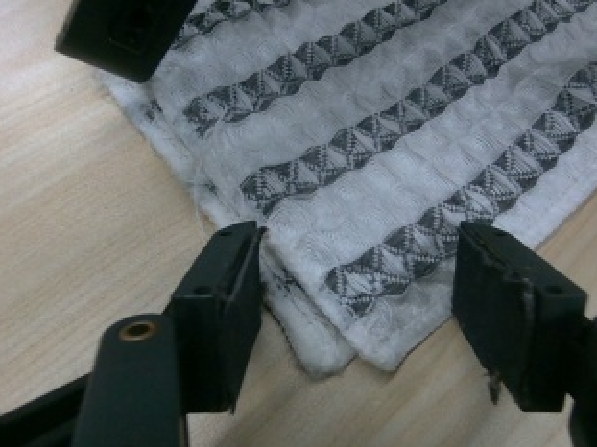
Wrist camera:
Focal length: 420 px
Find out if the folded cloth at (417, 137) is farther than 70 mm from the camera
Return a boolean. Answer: true
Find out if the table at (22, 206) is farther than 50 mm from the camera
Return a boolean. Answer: true
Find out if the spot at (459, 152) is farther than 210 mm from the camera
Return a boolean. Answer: false
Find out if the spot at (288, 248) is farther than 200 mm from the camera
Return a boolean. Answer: false
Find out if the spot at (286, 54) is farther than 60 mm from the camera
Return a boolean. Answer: true
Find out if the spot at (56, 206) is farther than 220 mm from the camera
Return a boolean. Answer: false
